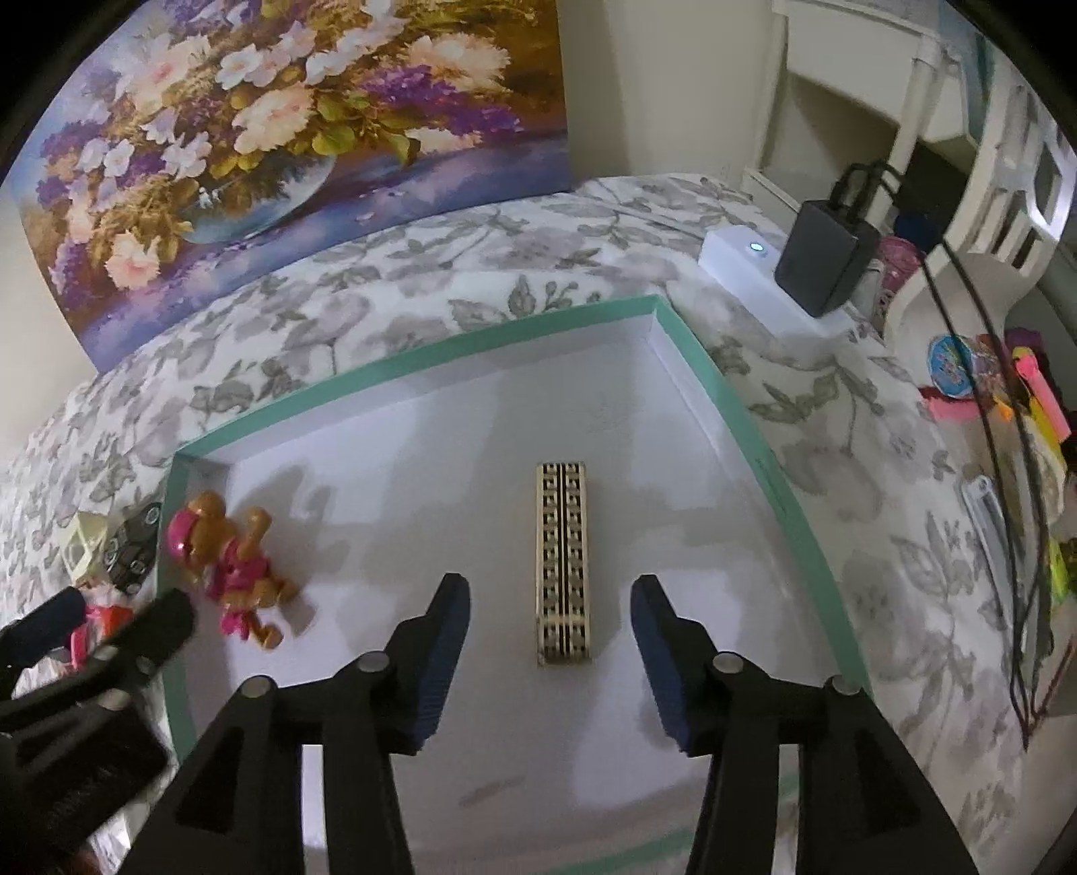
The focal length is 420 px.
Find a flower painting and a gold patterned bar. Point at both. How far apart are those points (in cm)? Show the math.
Flower painting: pixel (327, 153), depth ≈ 23.0 cm
Gold patterned bar: pixel (563, 600), depth ≈ 14.6 cm
Gap across the image ≈ 36.3 cm
Depth gap = 23.0 - 14.6 = 8.4 cm
Straight-line distance = √(gap across the image² + depth gap²) = √(36.3² + 8.4²) = 37.3 cm
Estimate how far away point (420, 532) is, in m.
0.176
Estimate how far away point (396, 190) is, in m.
0.279
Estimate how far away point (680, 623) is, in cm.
9.0
